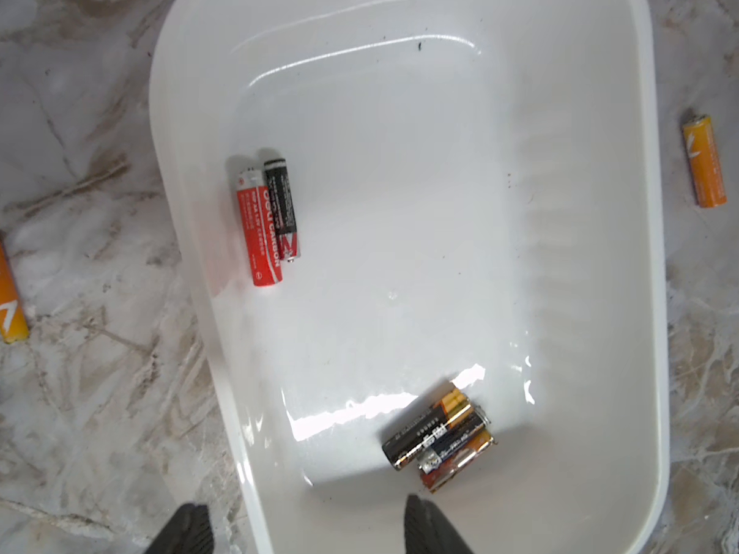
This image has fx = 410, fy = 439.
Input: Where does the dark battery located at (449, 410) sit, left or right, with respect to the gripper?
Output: From what I can see, right.
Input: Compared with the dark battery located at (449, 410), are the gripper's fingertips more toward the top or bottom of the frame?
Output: The gripper's fingertips are nearer the bottom of the frame than the dark battery located at (449, 410).
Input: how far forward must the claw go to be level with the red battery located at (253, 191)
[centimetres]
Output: The red battery located at (253, 191) is 11.9 centimetres ahead.
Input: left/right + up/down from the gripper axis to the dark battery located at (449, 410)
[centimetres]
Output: To center the dark battery located at (449, 410) on the tool axis, the gripper moves 7.1 centimetres right and 5.9 centimetres down.
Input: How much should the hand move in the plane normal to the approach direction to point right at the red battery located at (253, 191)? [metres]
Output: To center the red battery located at (253, 191) on the tool axis, the gripper moves 0.025 metres left and 0.042 metres up.
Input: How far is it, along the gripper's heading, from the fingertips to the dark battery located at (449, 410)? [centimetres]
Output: The dark battery located at (449, 410) is 10.0 centimetres ahead.
